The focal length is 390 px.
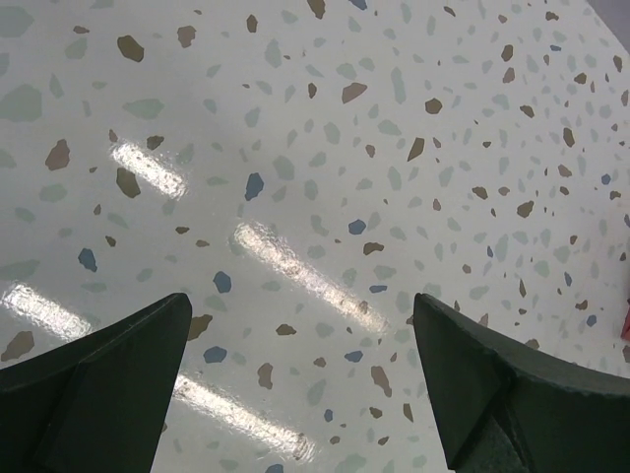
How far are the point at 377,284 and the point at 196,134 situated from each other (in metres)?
0.181

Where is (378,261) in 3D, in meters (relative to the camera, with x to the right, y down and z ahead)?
(0.047, 0.018, 0.318)

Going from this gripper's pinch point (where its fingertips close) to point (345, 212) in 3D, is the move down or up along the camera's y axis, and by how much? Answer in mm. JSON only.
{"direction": "up", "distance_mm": 46}

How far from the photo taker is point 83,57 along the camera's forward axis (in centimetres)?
24.7

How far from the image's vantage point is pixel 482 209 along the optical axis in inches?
14.15

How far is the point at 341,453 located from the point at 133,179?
25.6 centimetres

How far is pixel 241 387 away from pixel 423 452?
17.2cm

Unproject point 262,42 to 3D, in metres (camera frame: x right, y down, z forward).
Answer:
(-0.045, -0.150, 0.290)

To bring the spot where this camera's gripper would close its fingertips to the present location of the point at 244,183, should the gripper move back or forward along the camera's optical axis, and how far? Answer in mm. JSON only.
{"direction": "forward", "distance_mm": 133}

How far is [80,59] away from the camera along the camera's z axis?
0.247m

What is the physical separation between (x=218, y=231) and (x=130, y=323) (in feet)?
0.549

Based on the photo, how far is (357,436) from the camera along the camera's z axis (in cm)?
30.6

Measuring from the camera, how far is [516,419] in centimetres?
7.4

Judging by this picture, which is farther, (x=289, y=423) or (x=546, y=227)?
(x=546, y=227)

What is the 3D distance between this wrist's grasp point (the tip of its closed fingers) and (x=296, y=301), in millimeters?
146

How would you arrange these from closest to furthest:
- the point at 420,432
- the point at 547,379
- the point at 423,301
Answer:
1. the point at 547,379
2. the point at 423,301
3. the point at 420,432

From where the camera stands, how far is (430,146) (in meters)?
0.341

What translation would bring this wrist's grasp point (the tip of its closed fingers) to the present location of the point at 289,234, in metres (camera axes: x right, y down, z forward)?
(-0.016, -0.029, 0.144)

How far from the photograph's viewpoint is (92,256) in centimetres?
24.5

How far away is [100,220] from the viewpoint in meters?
0.248

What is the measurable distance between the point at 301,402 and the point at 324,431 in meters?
0.031

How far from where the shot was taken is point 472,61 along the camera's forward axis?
362mm

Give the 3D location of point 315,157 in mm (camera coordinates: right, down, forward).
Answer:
(-5, -65, 302)

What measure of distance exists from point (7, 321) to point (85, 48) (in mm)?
178

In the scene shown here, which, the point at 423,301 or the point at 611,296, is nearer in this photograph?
the point at 423,301

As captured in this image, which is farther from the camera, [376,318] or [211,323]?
[376,318]

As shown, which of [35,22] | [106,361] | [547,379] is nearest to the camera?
[547,379]
